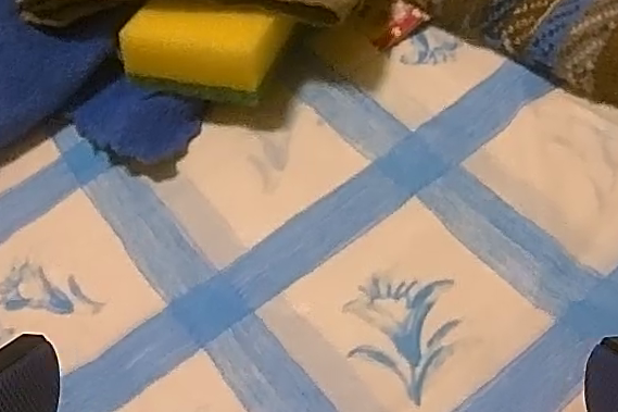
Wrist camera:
<question>Would shifting the yellow sponge-like block at [188, 41] a little to the left in the picture bring it closer to the striped knitted sock at [604, 27] there?</question>
<answer>No</answer>
<question>To set a cup at the far right of the pair in the image, next to which object should it go, the striped knitted sock at [604, 27] or the yellow sponge-like block at [188, 41]?</question>
<answer>The striped knitted sock</answer>
